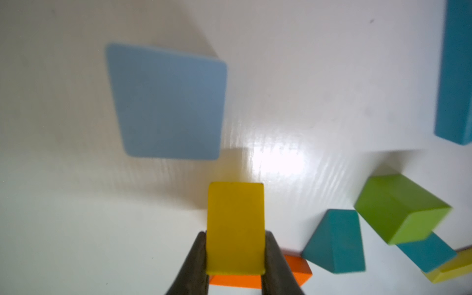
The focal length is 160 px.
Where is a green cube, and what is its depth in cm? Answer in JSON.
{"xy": [400, 209], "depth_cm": 9.9}
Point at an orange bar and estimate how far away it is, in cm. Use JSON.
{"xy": [299, 266], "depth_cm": 14.5}
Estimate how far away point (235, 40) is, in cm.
6.7
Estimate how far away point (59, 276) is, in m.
0.117
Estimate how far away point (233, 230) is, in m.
0.080
